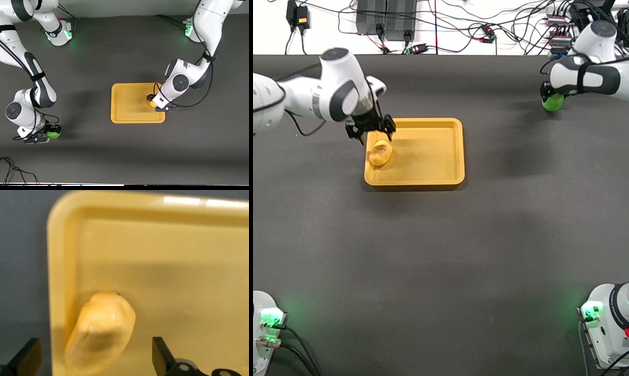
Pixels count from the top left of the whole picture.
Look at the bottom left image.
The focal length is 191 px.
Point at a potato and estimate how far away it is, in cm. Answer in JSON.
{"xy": [100, 332], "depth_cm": 18.5}
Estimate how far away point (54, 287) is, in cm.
18.5
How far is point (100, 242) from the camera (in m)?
0.203
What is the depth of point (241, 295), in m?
0.243
